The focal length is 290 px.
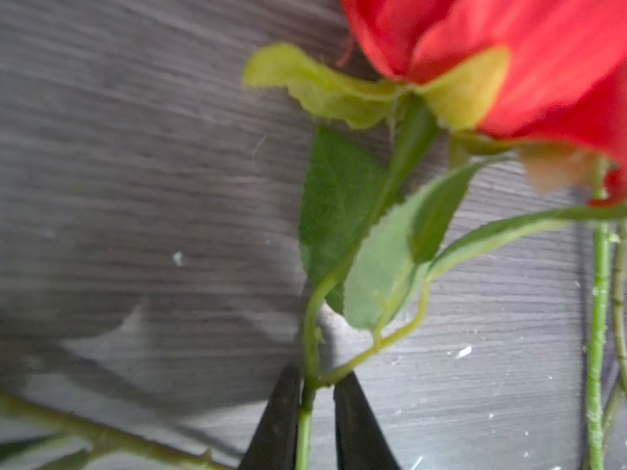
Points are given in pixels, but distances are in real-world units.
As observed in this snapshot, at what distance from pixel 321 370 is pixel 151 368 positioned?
0.054 meters

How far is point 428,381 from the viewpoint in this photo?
0.121 metres

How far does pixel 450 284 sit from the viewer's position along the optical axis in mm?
107

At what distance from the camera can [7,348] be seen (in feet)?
0.234

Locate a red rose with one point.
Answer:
(515, 45)

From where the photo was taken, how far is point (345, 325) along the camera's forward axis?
0.326 feet

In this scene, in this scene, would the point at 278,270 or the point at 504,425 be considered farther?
the point at 504,425

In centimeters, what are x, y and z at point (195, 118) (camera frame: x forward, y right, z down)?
(6.7, -2.8, -2.6)

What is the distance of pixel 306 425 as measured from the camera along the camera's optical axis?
0.099 metres

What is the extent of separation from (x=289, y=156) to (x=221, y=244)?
29mm

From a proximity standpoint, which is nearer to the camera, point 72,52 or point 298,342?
point 72,52

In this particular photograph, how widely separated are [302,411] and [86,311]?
2.73 inches

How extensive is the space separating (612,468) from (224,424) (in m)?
0.280

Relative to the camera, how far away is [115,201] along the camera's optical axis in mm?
68

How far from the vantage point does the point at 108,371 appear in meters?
0.081

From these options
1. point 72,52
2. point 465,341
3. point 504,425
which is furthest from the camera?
point 504,425

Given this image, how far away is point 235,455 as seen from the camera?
4.07 inches

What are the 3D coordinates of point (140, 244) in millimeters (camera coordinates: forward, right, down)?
(72, -44, 2)
